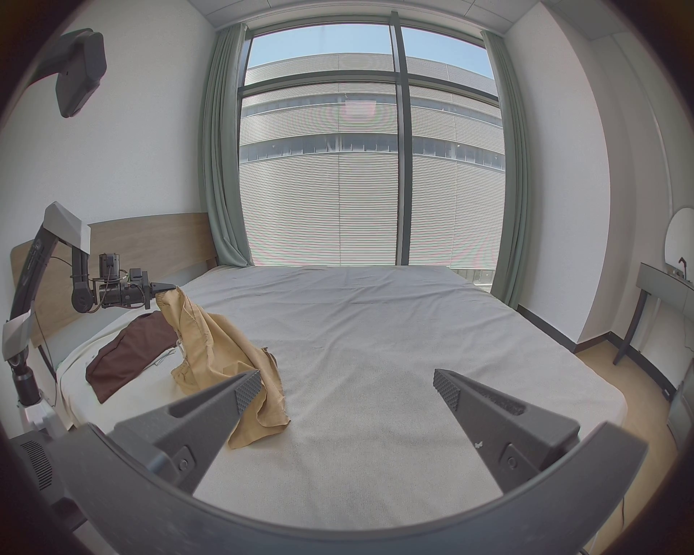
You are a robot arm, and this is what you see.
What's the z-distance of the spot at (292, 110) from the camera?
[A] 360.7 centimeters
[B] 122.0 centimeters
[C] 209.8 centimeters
B

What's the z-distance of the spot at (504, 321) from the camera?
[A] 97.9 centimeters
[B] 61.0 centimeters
B

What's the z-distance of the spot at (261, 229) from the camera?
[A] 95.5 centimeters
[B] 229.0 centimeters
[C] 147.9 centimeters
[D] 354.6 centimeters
C

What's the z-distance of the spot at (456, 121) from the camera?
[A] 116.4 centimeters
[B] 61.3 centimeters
A

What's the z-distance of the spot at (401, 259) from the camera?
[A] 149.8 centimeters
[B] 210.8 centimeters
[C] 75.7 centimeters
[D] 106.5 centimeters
A

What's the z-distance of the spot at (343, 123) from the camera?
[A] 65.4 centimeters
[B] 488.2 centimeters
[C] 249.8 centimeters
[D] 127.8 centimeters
D

